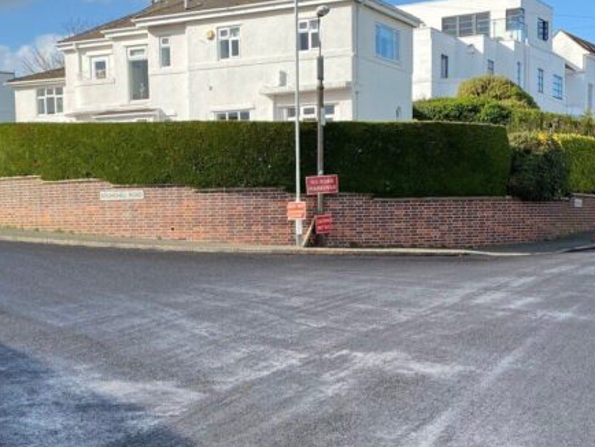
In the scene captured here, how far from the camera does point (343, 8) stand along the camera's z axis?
116 ft

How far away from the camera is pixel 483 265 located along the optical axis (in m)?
20.7

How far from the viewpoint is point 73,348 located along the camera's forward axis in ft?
32.2

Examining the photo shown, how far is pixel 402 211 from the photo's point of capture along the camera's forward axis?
25463mm

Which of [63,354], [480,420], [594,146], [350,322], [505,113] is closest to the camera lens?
[480,420]

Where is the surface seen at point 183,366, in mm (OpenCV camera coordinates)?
(-1089, 1361, 8988)

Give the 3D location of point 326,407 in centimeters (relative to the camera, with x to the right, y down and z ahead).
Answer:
(23, 145, 742)

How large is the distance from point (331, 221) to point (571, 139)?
31.5 feet

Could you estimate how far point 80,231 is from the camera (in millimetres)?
26186

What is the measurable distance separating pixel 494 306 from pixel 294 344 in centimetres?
410

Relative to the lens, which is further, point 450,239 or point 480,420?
point 450,239

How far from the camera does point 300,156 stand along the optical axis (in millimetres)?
25303

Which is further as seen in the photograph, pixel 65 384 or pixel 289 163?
pixel 289 163

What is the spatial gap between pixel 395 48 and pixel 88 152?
16.2m

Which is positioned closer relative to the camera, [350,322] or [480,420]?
[480,420]

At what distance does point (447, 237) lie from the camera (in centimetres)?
2573

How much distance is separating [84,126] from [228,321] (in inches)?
619

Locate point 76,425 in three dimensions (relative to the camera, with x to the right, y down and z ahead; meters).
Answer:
(-1.62, 1.48, 6.86)

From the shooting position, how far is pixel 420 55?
163 feet

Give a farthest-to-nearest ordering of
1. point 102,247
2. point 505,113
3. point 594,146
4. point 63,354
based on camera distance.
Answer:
1. point 505,113
2. point 594,146
3. point 102,247
4. point 63,354

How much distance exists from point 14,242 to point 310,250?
755 cm

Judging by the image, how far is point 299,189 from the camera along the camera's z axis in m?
24.7

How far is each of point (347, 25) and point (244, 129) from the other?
11.2m
